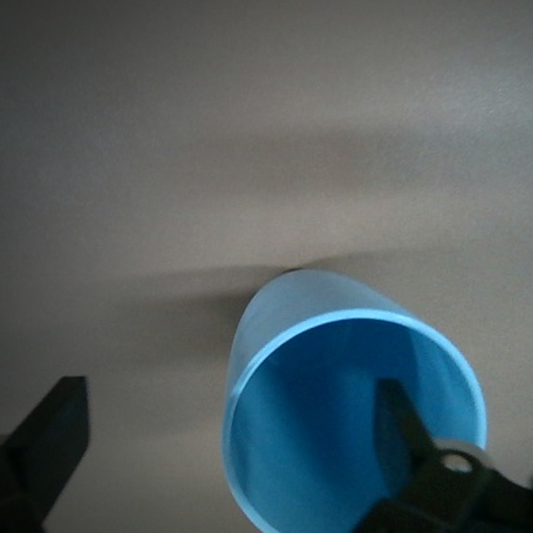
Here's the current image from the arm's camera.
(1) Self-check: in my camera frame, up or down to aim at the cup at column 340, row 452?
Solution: down
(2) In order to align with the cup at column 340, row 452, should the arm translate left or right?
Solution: right
